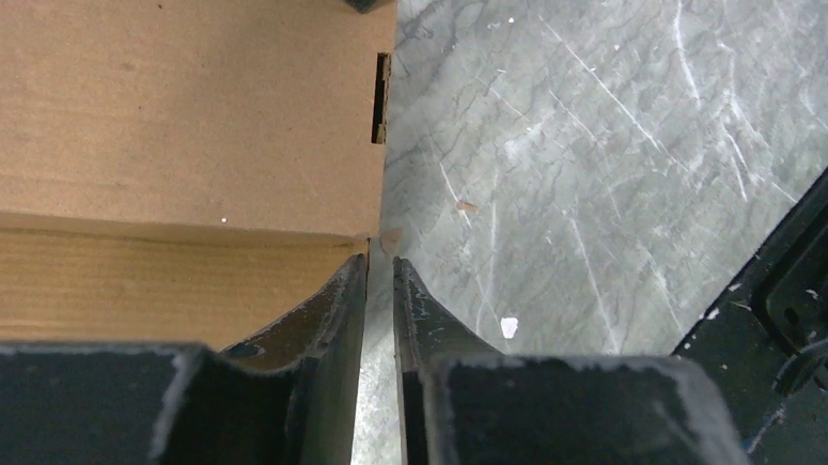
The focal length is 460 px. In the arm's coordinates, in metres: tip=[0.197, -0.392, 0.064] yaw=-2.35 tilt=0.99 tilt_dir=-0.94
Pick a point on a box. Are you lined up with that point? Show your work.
Box: at (168, 77)
Going straight down, the gripper lands at: (357, 261)
Offset right in the image ≈ -0.065 m
Offset up in the image ≈ 0.053 m
Image right, in the arm's axes = (cos(yaw), sin(yaw)) = (cos(-2.35), sin(-2.35)) = (-0.703, -0.711)
Image up, in the arm's axes = (-sin(yaw), cos(yaw)) = (0.711, -0.703)
Move = offset right × image right + offset up × image up = -0.065 × (-0.703, -0.711) + 0.053 × (0.711, -0.703) = (0.083, 0.009) m
Goal = tip + move = (0.197, -0.392) + (0.083, 0.009) = (0.280, -0.383) m
Length of the move = √(0.083² + 0.009²) = 0.083 m
Lined up (within 0.02 m)? 0.083 ≥ 0.02, so no
